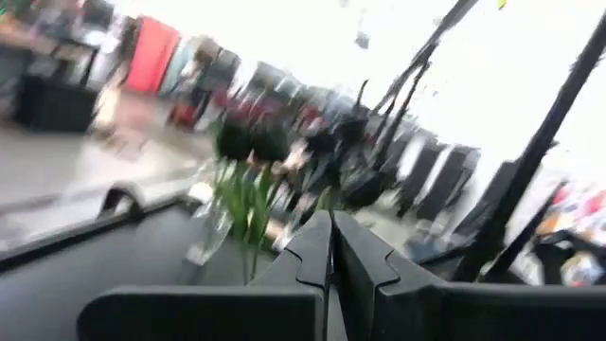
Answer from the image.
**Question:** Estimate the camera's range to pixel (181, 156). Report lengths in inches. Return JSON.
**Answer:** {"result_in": 166.2}

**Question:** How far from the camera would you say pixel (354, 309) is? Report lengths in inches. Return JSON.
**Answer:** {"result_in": 2.9}

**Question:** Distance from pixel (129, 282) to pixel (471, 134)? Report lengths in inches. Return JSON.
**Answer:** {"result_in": 200.1}

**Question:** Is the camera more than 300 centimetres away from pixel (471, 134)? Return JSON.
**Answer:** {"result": true}

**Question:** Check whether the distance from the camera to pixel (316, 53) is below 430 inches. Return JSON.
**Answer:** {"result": true}

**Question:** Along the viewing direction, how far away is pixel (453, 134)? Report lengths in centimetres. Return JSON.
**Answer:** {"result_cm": 476.1}

